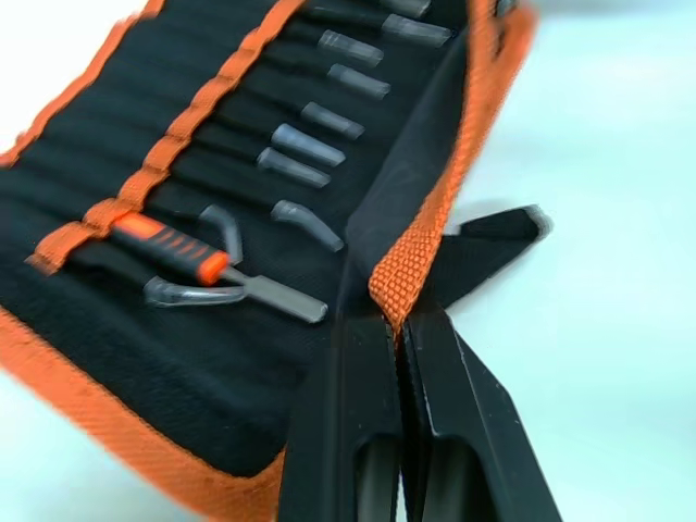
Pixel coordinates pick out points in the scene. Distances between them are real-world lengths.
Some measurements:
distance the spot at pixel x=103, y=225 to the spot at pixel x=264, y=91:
3 in
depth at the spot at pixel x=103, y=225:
6 in
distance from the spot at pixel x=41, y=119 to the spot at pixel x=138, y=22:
3 in
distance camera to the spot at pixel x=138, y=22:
8 in
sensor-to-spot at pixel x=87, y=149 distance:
7 in
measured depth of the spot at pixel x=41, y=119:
7 in
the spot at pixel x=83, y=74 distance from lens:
8 in
